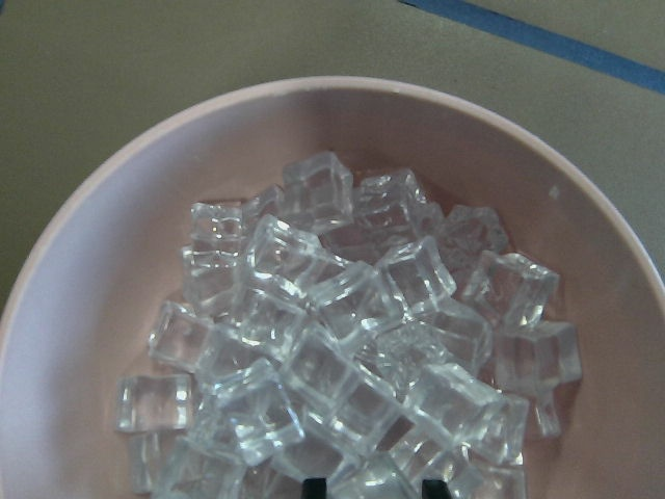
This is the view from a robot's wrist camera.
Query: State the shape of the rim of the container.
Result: The rim is round.
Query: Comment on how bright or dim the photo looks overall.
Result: The photo looks rather dim, with muted colours.
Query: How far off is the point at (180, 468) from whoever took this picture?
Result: 17.7 cm
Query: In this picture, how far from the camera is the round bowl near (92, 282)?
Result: 16.2 cm
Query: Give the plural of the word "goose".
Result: Geese
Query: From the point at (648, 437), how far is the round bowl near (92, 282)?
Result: 18.3 cm
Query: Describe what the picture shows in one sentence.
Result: A pale pink bowl holding a pile of clear, ice-like cubes sits on a dull brownish surface with a blue strip in the upper right corner.
